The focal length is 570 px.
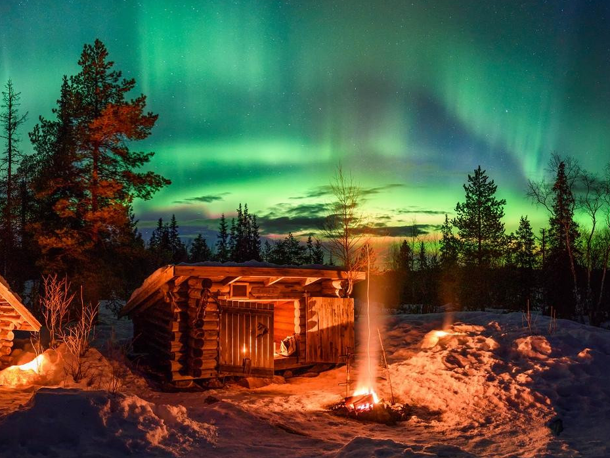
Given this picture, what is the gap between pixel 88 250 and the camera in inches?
993

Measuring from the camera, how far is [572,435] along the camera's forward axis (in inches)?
479

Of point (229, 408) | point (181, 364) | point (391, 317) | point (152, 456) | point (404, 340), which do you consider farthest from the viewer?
point (391, 317)

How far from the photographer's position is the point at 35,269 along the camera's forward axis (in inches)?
1250

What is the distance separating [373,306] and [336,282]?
23.0 m

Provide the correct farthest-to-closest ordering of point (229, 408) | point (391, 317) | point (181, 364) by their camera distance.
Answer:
point (391, 317) → point (181, 364) → point (229, 408)

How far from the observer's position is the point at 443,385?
16.4 m

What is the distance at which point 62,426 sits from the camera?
1137 cm

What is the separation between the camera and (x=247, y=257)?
64843 millimetres

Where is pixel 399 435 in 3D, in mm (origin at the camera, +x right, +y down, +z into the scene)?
(2079, 4427, 12611)

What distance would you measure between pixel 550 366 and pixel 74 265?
1909 cm

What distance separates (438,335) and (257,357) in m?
6.62

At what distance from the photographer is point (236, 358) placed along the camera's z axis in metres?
18.2

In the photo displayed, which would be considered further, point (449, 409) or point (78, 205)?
point (78, 205)

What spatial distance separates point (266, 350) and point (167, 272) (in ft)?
13.1

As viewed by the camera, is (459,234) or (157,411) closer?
(157,411)

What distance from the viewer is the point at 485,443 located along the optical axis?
11.7m

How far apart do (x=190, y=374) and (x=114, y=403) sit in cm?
563

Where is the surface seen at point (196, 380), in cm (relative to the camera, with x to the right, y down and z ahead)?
(-320, 448, 1767)

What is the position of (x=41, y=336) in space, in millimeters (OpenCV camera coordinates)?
(-10913, 4370, 24654)

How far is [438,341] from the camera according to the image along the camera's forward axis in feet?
65.8

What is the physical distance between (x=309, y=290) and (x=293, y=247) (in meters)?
46.5

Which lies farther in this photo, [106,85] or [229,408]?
[106,85]
